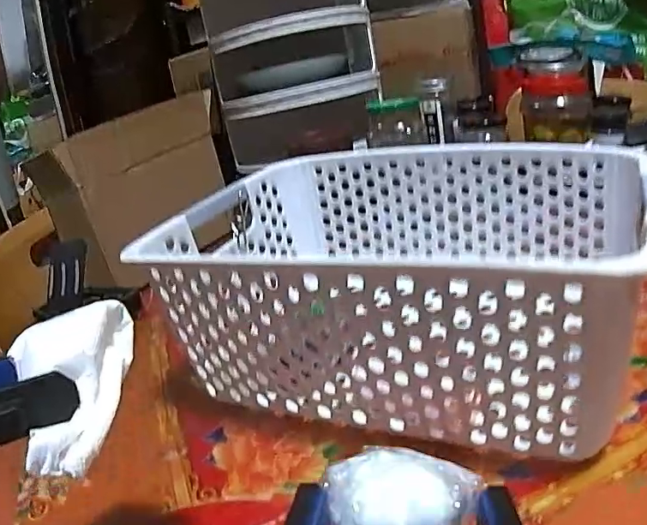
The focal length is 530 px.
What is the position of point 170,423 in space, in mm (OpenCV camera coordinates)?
(-112, 111, 355)

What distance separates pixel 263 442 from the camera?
316 mm

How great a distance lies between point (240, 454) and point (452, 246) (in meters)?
0.230

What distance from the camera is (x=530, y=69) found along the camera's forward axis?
0.617 meters

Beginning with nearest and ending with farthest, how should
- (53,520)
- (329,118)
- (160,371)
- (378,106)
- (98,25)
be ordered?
(53,520) → (160,371) → (378,106) → (329,118) → (98,25)

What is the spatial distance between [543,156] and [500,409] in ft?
0.676

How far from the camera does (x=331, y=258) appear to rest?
22.9cm

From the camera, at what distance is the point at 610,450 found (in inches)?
9.31

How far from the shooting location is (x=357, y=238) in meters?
0.460

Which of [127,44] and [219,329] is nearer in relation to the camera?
[219,329]

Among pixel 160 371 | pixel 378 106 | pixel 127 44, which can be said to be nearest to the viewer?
pixel 160 371

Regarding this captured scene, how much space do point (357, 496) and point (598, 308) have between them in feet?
0.419

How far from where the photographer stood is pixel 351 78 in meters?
0.704

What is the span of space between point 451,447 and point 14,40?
269.8 centimetres

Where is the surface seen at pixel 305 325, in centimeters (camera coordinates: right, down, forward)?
(-0.9, 3.0, 25.6)

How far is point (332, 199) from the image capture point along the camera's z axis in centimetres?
45.7

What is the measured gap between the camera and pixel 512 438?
23.5 centimetres

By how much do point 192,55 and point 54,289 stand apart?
87.6 centimetres

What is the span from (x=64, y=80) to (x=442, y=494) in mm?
1133

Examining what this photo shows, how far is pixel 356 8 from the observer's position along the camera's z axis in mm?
688

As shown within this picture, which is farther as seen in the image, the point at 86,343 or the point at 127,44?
the point at 127,44

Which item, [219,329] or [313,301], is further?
[219,329]

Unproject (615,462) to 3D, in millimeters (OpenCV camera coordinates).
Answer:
(151, 101, 228)
